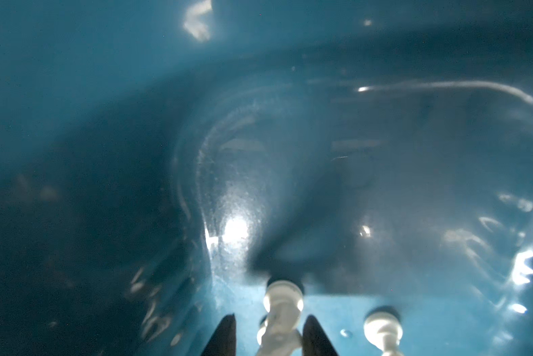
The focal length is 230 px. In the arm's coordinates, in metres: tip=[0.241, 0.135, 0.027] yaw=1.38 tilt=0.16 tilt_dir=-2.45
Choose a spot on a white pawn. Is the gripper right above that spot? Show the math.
White pawn: pixel (382, 327)
Where the gripper would land: (267, 328)
Error right in the picture ≈ 0.050 m
Error up in the picture ≈ -0.005 m
Picture right, in the arm's axes = (cos(yaw), sin(yaw)) = (cos(1.38), sin(1.38)) = (0.190, 0.982)
Picture up, in the arm's axes = (-sin(yaw), cos(yaw)) = (-0.982, 0.190)
Move = error right × picture right + error up × picture up = 0.050 × (0.190, 0.982) + (-0.005) × (-0.982, 0.190) = (0.014, 0.048) m
Target = tip + move = (0.241, 0.135) + (0.014, 0.048) = (0.255, 0.183) m
Distance to move = √(0.014² + 0.048²) = 0.050 m
Lined up (within 0.02 m)? 0.050 ≥ 0.02, so no
